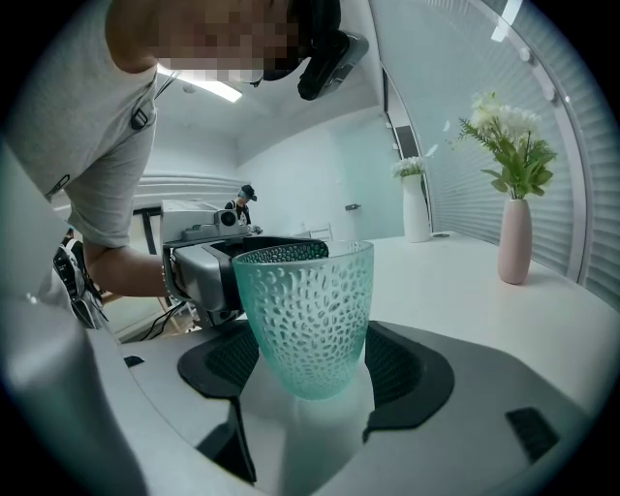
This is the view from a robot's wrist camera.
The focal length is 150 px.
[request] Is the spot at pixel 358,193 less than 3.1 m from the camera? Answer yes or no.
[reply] yes
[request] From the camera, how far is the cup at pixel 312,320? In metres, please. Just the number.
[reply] 0.06
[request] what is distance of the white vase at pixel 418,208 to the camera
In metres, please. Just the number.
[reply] 0.43
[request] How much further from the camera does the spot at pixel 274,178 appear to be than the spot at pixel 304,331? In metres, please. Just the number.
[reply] 2.53
